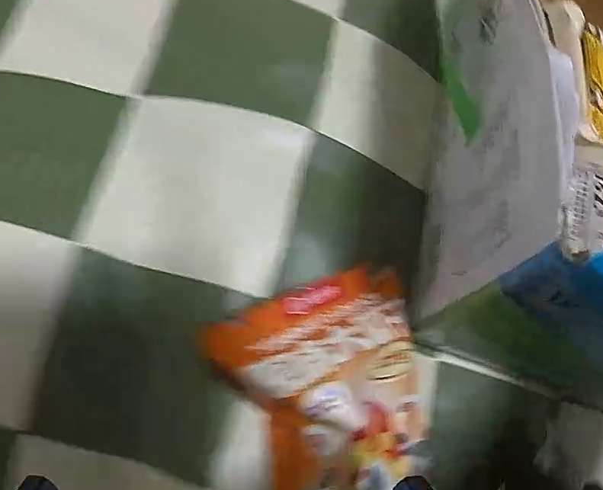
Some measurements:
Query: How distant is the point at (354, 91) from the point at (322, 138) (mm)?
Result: About 32 mm.
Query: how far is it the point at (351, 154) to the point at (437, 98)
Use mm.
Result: About 62 mm.
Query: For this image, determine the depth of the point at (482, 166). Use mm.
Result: About 152 mm.
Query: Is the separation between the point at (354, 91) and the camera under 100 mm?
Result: No.
